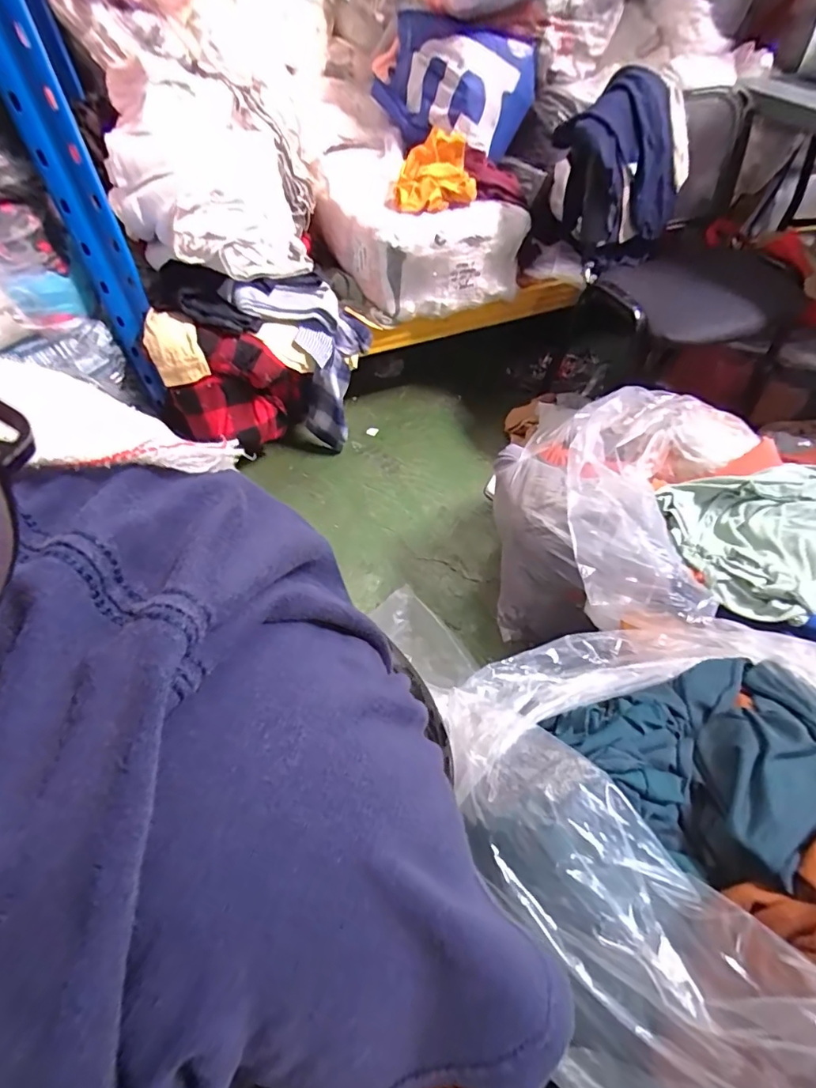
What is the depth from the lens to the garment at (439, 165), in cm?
127.0
